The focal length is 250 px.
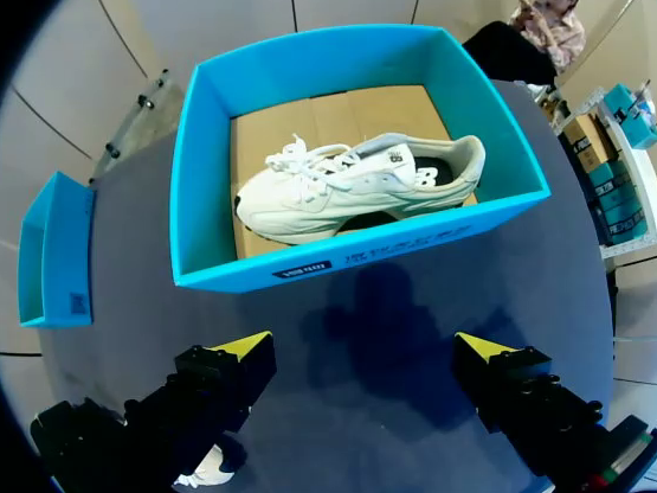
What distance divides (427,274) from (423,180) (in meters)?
0.12

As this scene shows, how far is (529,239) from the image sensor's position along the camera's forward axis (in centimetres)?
30.4

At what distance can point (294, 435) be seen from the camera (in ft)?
0.90

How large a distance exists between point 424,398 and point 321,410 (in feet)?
0.46

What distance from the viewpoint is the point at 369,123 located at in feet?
1.17

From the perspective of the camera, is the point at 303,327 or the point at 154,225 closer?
the point at 303,327

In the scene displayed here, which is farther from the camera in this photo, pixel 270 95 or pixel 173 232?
pixel 270 95

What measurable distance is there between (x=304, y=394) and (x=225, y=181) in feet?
1.02

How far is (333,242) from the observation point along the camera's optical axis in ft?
0.60

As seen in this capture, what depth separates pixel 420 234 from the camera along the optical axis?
0.21 metres

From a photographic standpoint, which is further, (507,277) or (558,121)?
(558,121)

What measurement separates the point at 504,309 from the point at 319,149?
0.33m

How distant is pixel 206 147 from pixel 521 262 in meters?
0.48

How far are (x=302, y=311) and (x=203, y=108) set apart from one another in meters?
0.30

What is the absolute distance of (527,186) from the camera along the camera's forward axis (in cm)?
20.5

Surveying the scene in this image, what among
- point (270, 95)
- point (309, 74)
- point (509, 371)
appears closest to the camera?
point (509, 371)

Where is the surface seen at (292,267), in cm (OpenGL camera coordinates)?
(-3.2, -1.8, -22.3)

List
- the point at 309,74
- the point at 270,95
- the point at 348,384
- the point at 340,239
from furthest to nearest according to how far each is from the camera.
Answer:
1. the point at 270,95
2. the point at 309,74
3. the point at 348,384
4. the point at 340,239

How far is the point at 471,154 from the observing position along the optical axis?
8.34 inches

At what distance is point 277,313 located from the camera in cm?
31.2

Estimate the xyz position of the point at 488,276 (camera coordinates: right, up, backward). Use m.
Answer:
(0.224, -0.044, -0.299)

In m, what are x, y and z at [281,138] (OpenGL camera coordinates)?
(-0.078, 0.167, -0.359)

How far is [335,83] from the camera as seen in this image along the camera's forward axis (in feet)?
1.15
